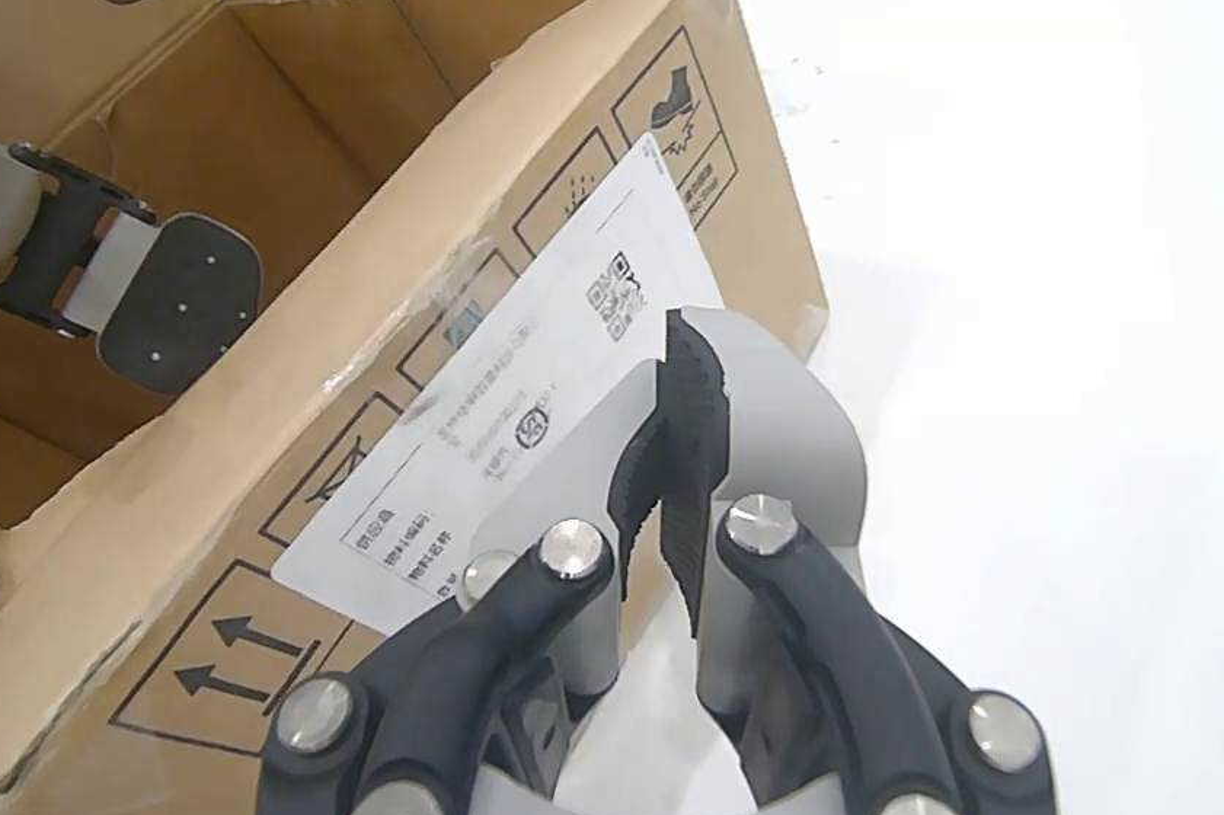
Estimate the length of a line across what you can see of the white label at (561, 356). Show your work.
Actual span ≈ 12.6 cm
Edges: (341, 612), (685, 213)
Span in the image = √((685 − 341)² + (612 − 213)²) = 527 px
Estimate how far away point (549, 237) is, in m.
0.158
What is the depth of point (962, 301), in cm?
27.2
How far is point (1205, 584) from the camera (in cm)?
19.2
